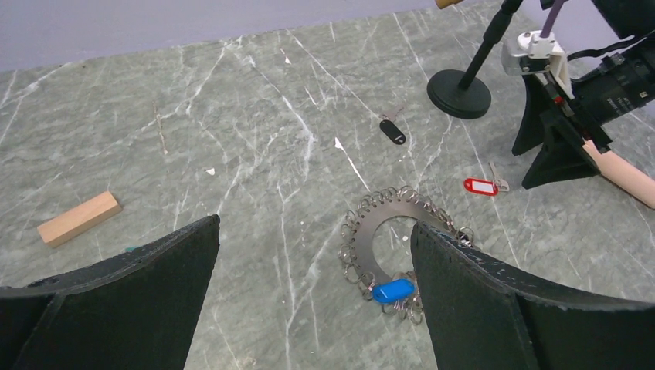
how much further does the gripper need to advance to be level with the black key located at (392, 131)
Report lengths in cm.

Around 30.3 centimetres forward.

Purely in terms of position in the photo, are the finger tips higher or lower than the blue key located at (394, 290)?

The finger tips are higher in the photo.

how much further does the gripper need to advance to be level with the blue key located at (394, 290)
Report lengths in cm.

Around 5.8 centimetres forward.

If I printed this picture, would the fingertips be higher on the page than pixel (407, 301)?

Yes.

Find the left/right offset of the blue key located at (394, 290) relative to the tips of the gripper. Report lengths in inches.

3.0 inches right, roughly.

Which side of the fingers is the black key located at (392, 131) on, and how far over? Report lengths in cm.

Probably 10.3 centimetres right.

